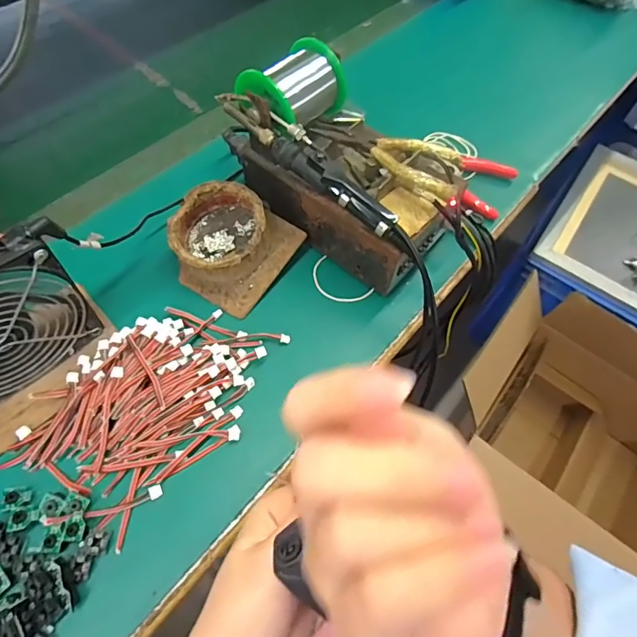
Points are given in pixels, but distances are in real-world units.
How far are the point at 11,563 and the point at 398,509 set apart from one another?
301mm

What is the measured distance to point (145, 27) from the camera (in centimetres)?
70.1

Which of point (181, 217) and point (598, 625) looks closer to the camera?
point (598, 625)

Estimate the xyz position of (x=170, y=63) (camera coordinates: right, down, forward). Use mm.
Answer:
(-253, -438, 746)

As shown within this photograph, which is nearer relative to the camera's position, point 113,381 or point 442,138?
point 113,381

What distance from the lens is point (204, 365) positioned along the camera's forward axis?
0.366 m

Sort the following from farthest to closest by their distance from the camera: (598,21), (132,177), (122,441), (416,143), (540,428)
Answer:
1. (540,428)
2. (598,21)
3. (132,177)
4. (416,143)
5. (122,441)

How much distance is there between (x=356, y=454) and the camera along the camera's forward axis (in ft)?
0.425

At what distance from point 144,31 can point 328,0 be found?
32.0 centimetres

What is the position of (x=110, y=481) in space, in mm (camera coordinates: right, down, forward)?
(-149, 115, 335)

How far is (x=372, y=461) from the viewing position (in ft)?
0.417

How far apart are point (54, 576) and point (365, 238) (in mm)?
314

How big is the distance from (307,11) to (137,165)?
0.506 metres

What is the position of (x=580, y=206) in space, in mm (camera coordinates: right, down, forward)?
(589, -254, 1016)

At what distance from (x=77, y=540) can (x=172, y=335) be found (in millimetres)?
151

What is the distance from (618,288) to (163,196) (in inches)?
33.75

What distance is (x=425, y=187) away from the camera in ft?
1.171

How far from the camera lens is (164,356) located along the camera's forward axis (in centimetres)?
36.7

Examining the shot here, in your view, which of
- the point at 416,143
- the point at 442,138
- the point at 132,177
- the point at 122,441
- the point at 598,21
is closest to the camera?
the point at 122,441

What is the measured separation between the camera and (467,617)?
154 mm

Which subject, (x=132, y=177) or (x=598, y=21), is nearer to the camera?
(x=132, y=177)

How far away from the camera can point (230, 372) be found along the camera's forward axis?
14.54 inches

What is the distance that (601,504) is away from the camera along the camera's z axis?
45.22 inches
